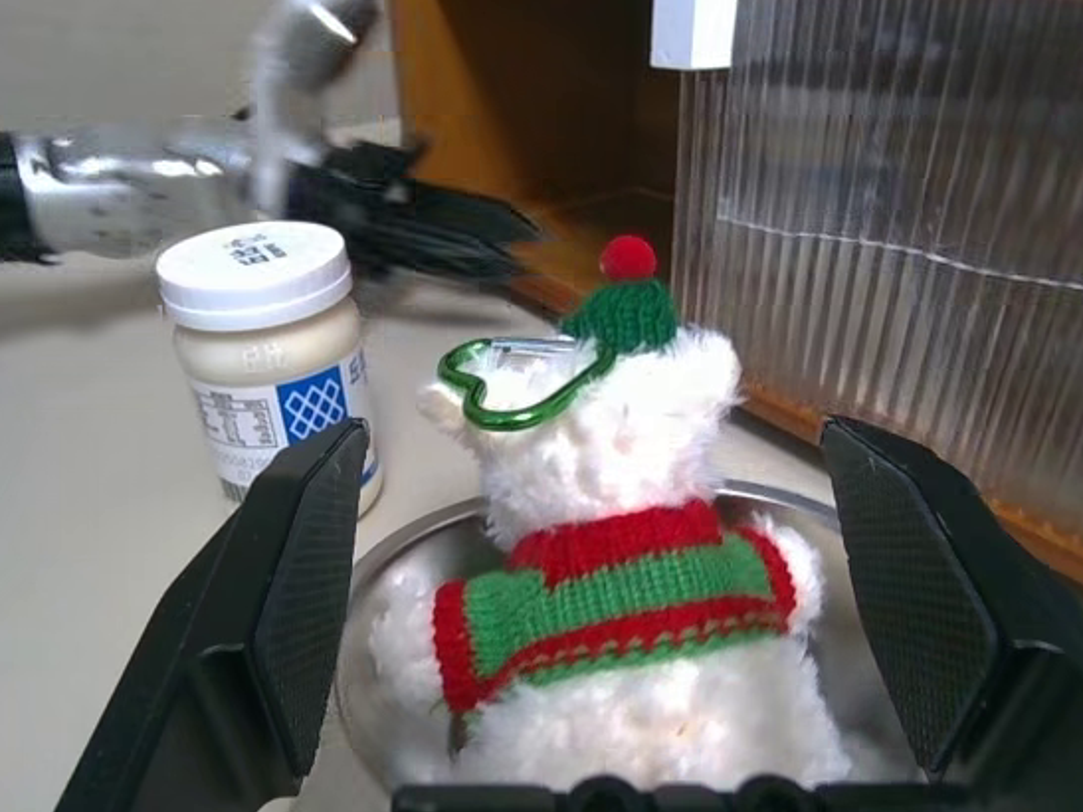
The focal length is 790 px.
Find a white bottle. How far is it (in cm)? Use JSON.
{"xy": [268, 339], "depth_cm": 23.2}
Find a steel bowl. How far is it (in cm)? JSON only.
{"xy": [404, 747], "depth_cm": 17.3}
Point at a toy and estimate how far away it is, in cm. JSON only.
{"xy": [632, 648], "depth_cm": 15.2}
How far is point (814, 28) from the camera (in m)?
0.23
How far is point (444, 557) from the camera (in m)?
0.21
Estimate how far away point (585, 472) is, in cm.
16.6
